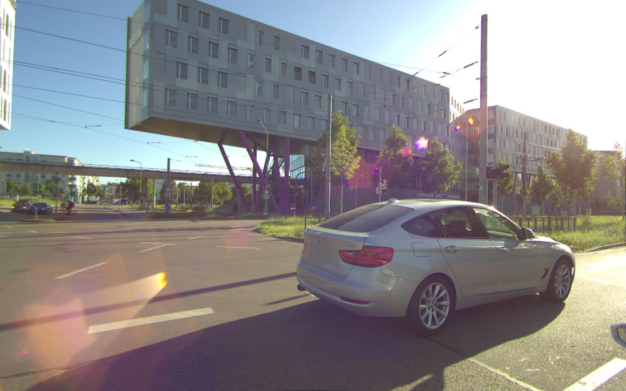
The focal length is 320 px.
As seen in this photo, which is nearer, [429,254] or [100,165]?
[429,254]

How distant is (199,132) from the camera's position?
50.9m

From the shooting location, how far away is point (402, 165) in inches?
1938

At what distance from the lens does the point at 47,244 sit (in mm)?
9458

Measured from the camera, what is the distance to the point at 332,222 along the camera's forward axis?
327cm

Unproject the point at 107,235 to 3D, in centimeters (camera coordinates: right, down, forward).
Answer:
(-777, 135, 1197)

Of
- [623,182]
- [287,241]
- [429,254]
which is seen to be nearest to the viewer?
[287,241]

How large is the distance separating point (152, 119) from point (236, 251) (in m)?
41.4

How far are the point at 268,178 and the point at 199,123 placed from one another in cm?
2907

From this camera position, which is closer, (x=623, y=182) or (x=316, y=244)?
(x=316, y=244)

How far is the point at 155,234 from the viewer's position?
41.4ft

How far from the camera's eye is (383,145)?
51.2 metres

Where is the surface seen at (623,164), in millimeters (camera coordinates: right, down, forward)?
(26637, -2775, 27714)

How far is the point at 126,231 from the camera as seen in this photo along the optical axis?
13.9 metres

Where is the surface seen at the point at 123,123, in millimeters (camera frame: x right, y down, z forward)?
(-28457, -10555, 47642)

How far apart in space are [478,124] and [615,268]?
7255 millimetres

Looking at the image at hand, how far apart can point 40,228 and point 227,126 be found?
111ft

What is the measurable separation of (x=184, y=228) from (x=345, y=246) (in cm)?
1429

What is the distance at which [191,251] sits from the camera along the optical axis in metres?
8.82

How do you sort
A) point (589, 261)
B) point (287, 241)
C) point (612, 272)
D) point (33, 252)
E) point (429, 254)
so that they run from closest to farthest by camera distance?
point (287, 241) → point (429, 254) → point (612, 272) → point (33, 252) → point (589, 261)

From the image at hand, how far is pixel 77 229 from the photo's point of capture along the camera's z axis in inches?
551

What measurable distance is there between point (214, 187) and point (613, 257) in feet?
241
